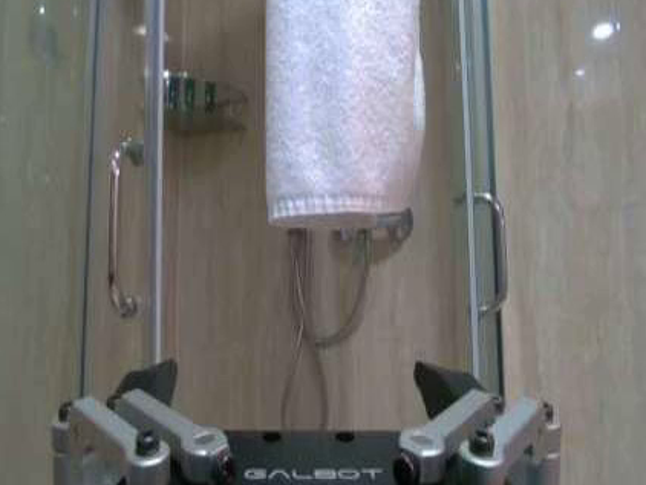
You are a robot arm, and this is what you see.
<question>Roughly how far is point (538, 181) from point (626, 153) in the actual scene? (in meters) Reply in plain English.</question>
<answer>They're about 0.177 m apart.</answer>
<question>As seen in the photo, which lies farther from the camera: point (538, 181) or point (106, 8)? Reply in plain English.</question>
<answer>Point (538, 181).</answer>
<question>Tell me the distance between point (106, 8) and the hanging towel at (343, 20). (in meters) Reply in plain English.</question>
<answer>Straight line: 0.286 m.</answer>
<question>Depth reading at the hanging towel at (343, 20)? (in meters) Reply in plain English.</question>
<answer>The depth is 0.481 m.</answer>
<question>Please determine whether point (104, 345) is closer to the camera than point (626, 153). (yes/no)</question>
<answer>yes</answer>
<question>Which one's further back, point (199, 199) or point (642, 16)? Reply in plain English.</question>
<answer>Farther: point (199, 199)</answer>
